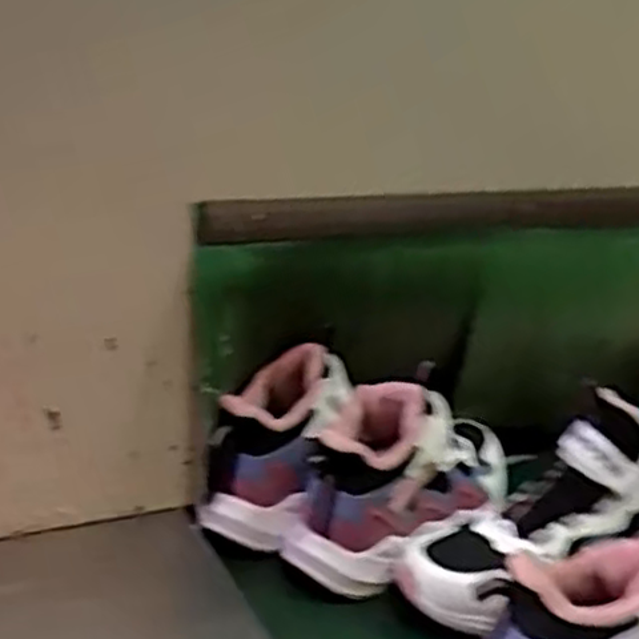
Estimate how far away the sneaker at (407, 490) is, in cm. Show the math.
Edge pixels: (445, 397), (314, 582)
True span across the line of sight ≈ 17.9 cm
Span in pixels = √((445 − 314)² + (582 − 397)²) = 227 px
Focal length ≈ 900 px
Distance = focal length × true span ÷ span in pixels = 900 × 17.9 ÷ 227 = 71.0 cm
